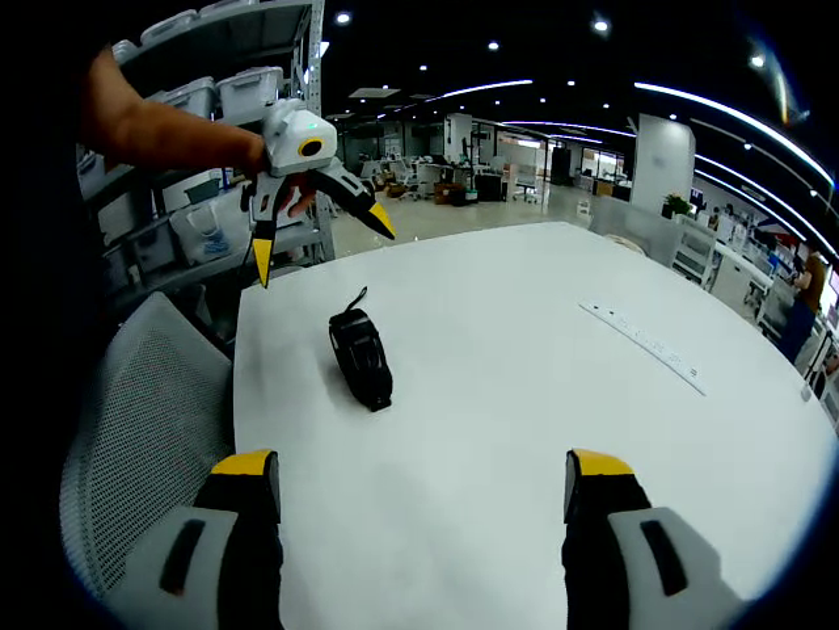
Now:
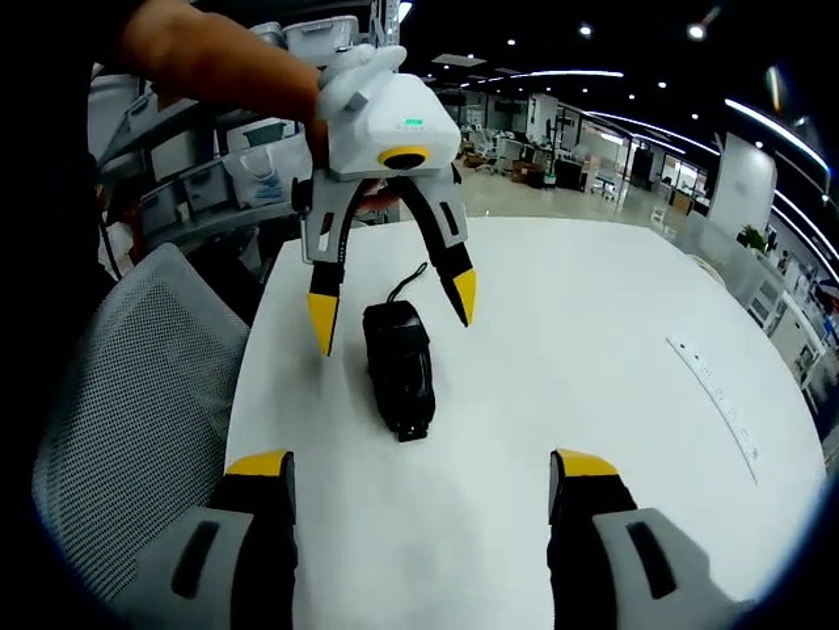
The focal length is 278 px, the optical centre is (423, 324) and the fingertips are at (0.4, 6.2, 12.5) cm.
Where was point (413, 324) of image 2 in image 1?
[365, 321]
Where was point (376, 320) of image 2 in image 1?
[339, 323]
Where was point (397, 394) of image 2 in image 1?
[364, 371]
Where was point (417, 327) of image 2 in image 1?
[368, 322]
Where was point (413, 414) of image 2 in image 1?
[377, 386]
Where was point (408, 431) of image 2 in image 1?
[376, 402]
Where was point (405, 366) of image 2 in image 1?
[364, 349]
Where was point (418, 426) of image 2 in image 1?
[383, 397]
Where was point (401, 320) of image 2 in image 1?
[356, 319]
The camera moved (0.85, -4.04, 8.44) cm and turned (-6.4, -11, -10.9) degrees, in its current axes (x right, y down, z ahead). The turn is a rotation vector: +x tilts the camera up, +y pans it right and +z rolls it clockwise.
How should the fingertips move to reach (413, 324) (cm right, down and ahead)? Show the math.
Same point in image 1: (365, 321)
Lens distortion: small
With the camera's turn undone = (365, 321) rotated by (6.4, 11, 10.9) degrees = (423, 284)
Parallax in y = 284 - 324 = -40 px
Pixels from centre = 284 - 324 = -40 px
Depth = (focal length · move down - pixels from centre · move ahead) / parallax = (278 · (-4.04) - (-40) · 8.44) / (-40) = (-1123.12 - (-337.6)) / (-40) = -785.52 / (-40) = 19.6 cm
Right of the camera = (x - centre x) · depth / focal length = (413 - 423) · 19.6 / 278 = -0.7 cm
Down from the camera = (y - centre y) · depth / focal length = (324 - 324) · 19.6 / 278 = 0.0 cm
Offset = (right, down, depth) - fingertips = (-0.7, 0.0, 19.6) - (0.4, 6.2, 12.5) = (-1.1, -6.2, 7.1) cm
Would the fingertips close on that exact spot? no
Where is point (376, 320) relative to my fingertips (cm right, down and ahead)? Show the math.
Same point in image 1: (339, 323)
Lens distortion: small
With the camera's turn undone = (339, 323) rotated by (6.4, 11, 10.9) degrees = (398, 282)
Parallax in y = 282 - 320 = -38 px
Pixels from centre = 282 - 324 = -42 px
Depth = (focal length · move down - pixels from centre · move ahead) / parallax = (278 · (-4.04) - (-42) · 8.44) / (-38) = (-1123.12 - (-354.48)) / (-38) = -768.64 / (-38) = 20.2 cm
Right of the camera = (x - centre x) · depth / focal length = (376 - 423) · 20.2 / 278 = -3.4 cm
Down from the camera = (y - centre y) · depth / focal length = (320 - 324) · 20.2 / 278 = -0.3 cm
Offset = (right, down, depth) - fingertips = (-3.4, -0.3, 20.2) - (0.4, 6.2, 12.5) = (-3.8, -6.5, 7.7) cm
Would the fingertips close on that exact spot? no
